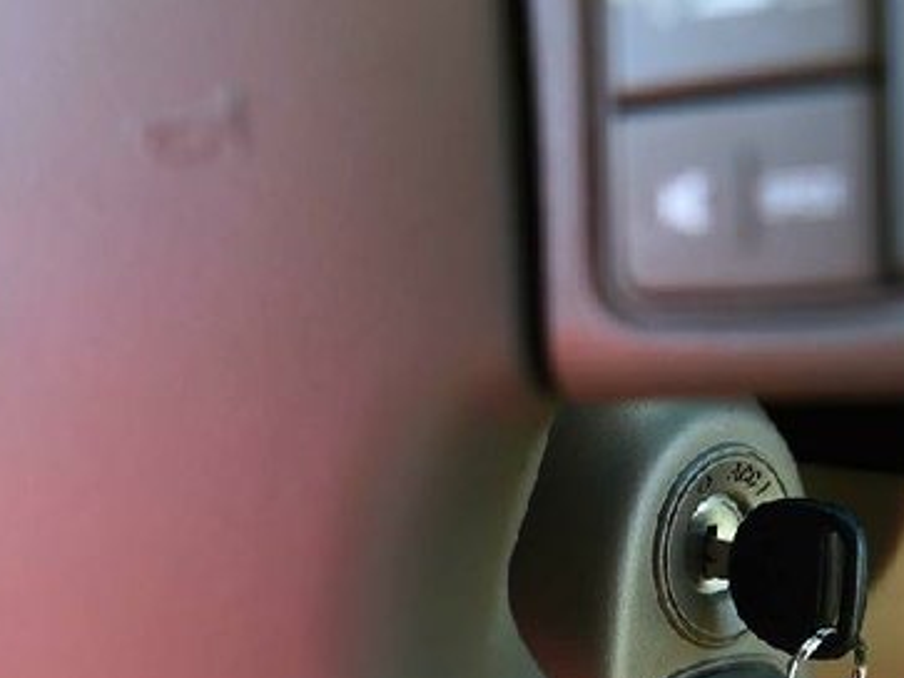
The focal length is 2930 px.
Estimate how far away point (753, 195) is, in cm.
43.3
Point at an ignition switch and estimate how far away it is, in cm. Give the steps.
Pixel: (708, 539)
Opposite edges: (686, 636), (733, 444)
Size in pixels = sqrt((733 - 686)^2 + (636 - 444)^2) = 198 px
Actual size ≈ 4.3 cm
Distance from the camera = focal length * actual size / size in pixels = 2930 * 4.3 / 198 = 63.6 cm
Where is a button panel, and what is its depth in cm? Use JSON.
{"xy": [833, 78], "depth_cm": 42.8}
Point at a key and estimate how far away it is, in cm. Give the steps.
Pixel: (800, 574)
Opposite edges: (773, 502), (830, 659)
Size in pixels = sqrt((830 - 773)^2 + (659 - 502)^2) = 167 px
Actual size ≈ 3.5 cm
Distance from the camera = focal length * actual size / size in pixels = 2930 * 3.5 / 167 = 61.4 cm
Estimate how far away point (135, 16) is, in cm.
45.8
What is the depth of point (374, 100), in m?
0.450
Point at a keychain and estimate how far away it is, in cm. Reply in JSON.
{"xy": [783, 609], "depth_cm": 61.1}
